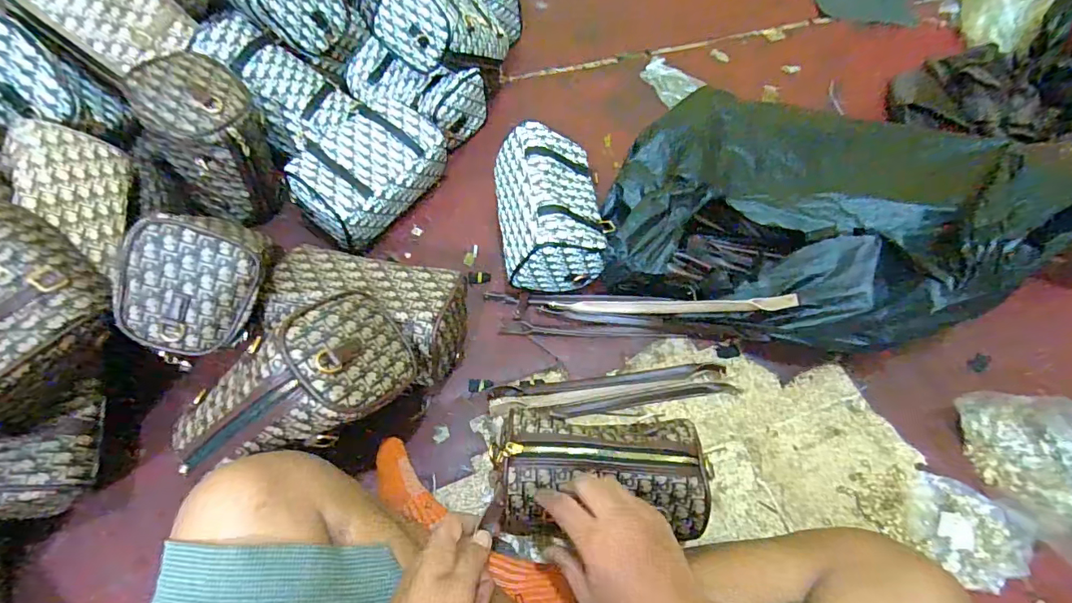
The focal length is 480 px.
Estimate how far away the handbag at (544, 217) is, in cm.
70.9
